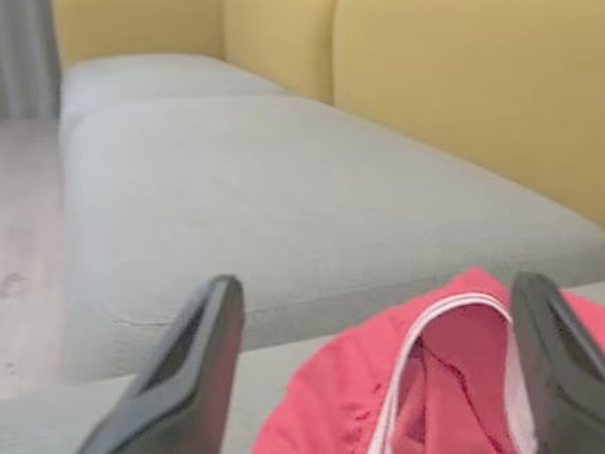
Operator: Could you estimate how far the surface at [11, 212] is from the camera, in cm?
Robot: 193cm.
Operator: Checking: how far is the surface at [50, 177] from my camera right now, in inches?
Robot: 89in from the camera.
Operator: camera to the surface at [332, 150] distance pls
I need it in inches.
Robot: 38in.
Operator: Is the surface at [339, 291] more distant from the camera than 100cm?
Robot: No
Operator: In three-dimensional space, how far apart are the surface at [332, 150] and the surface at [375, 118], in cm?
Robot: About 46cm apart.
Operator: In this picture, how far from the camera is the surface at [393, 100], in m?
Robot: 1.30m, roughly.
